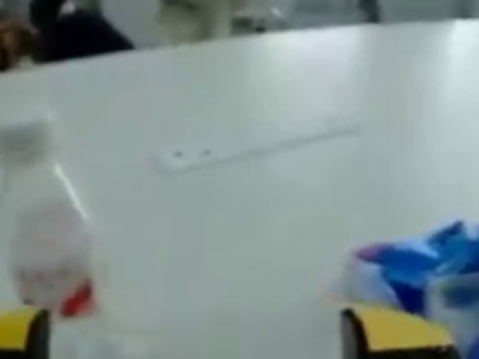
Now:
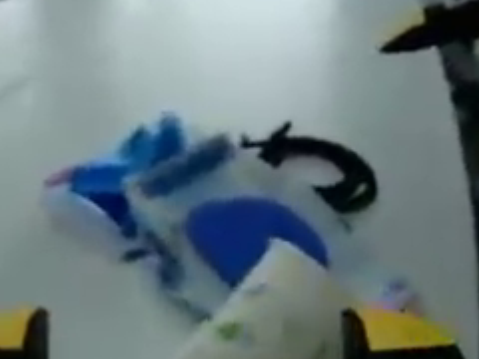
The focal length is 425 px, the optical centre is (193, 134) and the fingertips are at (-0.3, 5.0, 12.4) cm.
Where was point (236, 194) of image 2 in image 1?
out of view
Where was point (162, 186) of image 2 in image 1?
[462, 297]
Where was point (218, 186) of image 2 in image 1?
out of view
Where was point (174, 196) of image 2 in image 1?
[470, 312]
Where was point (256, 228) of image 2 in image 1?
out of view
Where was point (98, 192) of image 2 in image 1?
[401, 282]
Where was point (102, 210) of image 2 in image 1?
[398, 299]
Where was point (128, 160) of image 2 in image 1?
[435, 254]
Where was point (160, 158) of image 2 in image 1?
[470, 268]
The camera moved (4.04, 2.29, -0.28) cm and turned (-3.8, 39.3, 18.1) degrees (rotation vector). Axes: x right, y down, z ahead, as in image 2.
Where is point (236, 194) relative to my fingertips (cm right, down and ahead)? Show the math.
Match in image 1: out of view, so can't triangulate
Depth by eye ≈ 31.9 cm
Right of the camera = (x - centre x) * depth / focal length = (236 - 193) * 31.9 / 425 = 3.2 cm
Down from the camera = (y - centre y) * depth / focal length = (194 - 134) * 31.9 / 425 = 4.5 cm
From the fingertips = (right, down, depth) - fingertips = (3.2, 4.5, 31.9) - (-0.3, 5.0, 12.4) = (3.5, -0.5, 19.5) cm
If I closed now, would that point be between the fingertips? no
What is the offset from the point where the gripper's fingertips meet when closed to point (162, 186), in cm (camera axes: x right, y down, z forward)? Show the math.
Match in image 1: (462, 297)
Lens distortion: too large to triangulate
Depth by eye ≈ 32.1 cm
Right of the camera = (x - centre x) * depth / focal length = (162 - 193) * 32.1 / 425 = -2.3 cm
Down from the camera = (y - centre y) * depth / focal length = (186 - 134) * 32.1 / 425 = 3.9 cm
From the fingertips = (right, down, depth) - fingertips = (-2.3, 3.9, 32.1) - (-0.3, 5.0, 12.4) = (-2.0, -1.1, 19.7) cm
If I closed now, would that point be between the fingertips? no
